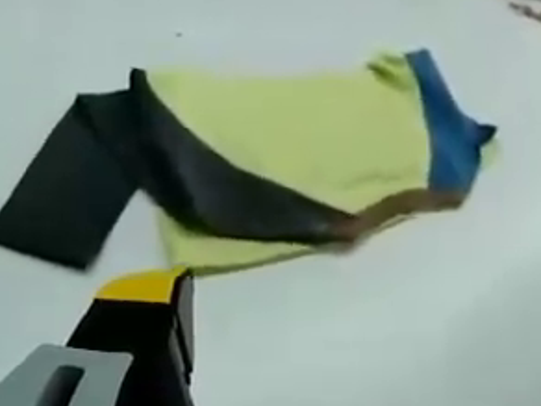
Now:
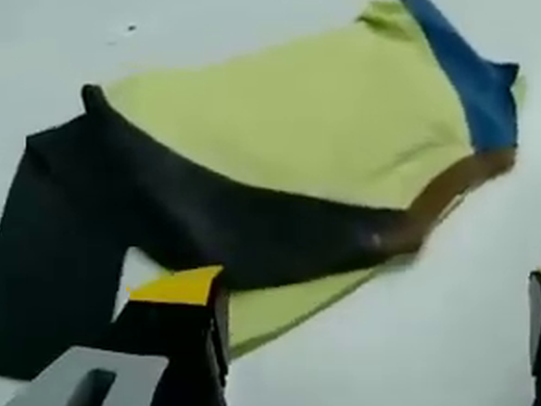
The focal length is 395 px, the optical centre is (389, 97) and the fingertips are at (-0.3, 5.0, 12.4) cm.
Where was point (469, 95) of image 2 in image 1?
[440, 144]
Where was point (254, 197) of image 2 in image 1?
[244, 178]
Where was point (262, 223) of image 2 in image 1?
[243, 195]
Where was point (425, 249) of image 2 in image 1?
[360, 245]
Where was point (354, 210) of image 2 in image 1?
[315, 204]
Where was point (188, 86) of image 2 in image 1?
[215, 89]
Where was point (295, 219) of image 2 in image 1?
[268, 199]
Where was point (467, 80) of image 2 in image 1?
[443, 132]
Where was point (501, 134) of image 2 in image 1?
[457, 179]
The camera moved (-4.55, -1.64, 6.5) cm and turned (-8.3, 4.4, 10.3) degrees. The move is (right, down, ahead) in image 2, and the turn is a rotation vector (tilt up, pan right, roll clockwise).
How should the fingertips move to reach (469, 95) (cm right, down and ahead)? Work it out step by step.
Same point in image 1: (440, 144)
Lens distortion: small
Without the rotation = (440, 144) rotated by (8.3, -4.4, -10.3) degrees = (412, 80)
Shift in x = 412 − 469 = -57 px
Pixels from centre = 412 − 389 = 23 px
Depth = (focal length × move right − pixels from centre × move ahead) / shift = (395 × (-4.55) − 23 × 6.5) / (-57) = (-1797.25 − 149.5) / (-57) = -1946.75 / (-57) = 34.2 cm
Right of the camera = (x − centre x) × depth / focal length = (469 − 389) × 34.2 / 395 = 6.9 cm
Down from the camera = (y − centre y) × depth / focal length = (95 − 97) × 34.2 / 395 = -0.2 cm
From the fingertips = (right, down, depth) − fingertips = (6.9, -0.2, 34.2) − (-0.3, 5.0, 12.4) = (7.2, -5.2, 21.8) cm
Between the fingers? no
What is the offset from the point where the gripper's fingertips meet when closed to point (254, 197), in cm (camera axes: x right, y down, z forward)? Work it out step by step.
Same point in image 1: (244, 178)
Lens distortion: large, but it has little effect on this depth
Without the rotation = (244, 178) rotated by (8.3, -4.4, -10.3) degrees = (225, 149)
Shift in y = 149 − 197 = -48 px
Pixels from centre = 149 − 97 = 52 px
Depth = (focal length × move down − pixels from centre × move ahead) / shift = (395 × (-1.64) − 52 × 6.5) / (-48) = (-647.8 − 338) / (-48) = -985.8 / (-48) = 20.5 cm
Right of the camera ≈ -7.5 cm
Down from the camera ≈ 5.5 cm
From the fingertips = (right, down, depth) − fingertips = (-7.5, 5.5, 20.5) − (-0.3, 5.0, 12.4) = (-7.2, 0.5, 8.1) cm
Between the fingers? no
